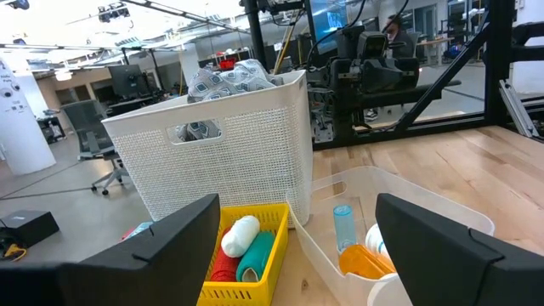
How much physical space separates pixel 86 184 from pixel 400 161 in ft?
14.052

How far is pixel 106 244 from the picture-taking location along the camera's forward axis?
7.163 ft

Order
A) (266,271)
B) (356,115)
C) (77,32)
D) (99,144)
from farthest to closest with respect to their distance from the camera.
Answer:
(77,32) → (99,144) → (356,115) → (266,271)

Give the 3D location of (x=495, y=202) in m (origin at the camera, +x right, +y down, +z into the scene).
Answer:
(0.310, 0.066, 0.381)

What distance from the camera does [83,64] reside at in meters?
4.762

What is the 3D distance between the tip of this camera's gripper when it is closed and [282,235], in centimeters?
25.6

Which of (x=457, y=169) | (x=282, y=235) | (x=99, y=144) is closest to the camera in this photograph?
(x=282, y=235)

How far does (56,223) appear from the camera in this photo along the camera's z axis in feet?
8.647

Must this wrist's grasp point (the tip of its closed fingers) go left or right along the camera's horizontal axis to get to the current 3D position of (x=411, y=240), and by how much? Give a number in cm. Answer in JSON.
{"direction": "right", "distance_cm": 3.1}

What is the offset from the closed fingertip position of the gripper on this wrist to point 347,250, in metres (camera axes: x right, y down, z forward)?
(0.068, 0.083, 0.185)

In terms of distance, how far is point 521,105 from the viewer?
605 millimetres

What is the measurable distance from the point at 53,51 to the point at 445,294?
628.2cm

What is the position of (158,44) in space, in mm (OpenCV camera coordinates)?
(-1982, -1896, 4673)

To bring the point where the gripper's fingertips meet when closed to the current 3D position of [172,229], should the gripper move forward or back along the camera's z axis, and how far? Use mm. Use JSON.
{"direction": "back", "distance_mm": 36}

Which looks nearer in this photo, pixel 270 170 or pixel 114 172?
pixel 270 170

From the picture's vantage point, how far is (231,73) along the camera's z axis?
47.1 centimetres

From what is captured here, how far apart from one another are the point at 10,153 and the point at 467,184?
248.24 inches

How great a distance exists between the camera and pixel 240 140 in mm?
407

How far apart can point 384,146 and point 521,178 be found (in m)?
0.286

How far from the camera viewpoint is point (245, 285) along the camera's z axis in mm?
269

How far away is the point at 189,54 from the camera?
473.0 centimetres

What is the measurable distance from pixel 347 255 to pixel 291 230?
5.48 inches

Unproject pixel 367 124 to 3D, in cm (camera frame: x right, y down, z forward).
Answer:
(26.3, -8.8, 77.6)

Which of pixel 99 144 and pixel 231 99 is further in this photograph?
pixel 99 144

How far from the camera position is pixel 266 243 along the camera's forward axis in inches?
13.52

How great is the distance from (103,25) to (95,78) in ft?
3.054

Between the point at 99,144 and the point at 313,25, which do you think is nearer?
the point at 313,25
